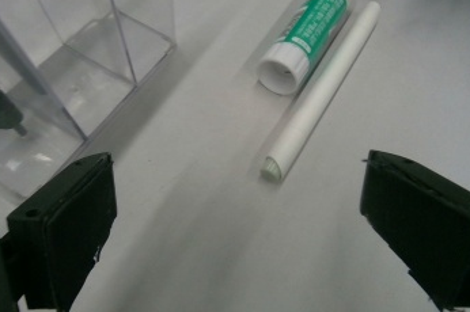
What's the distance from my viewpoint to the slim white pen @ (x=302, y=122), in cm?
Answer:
about 15.3 cm
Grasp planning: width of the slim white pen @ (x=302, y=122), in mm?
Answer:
about 12 mm
